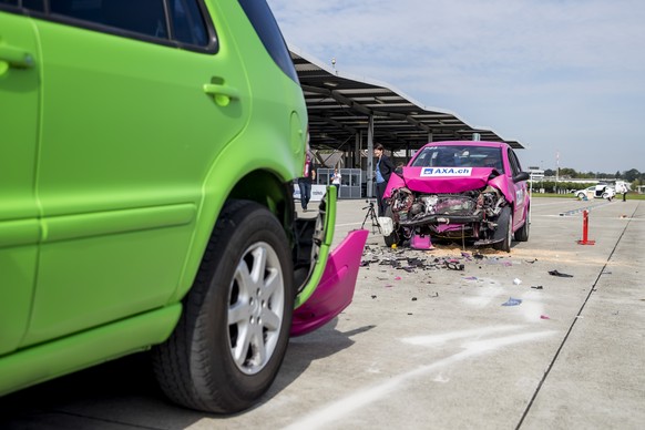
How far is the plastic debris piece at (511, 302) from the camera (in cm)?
583.6
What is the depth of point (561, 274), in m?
7.53
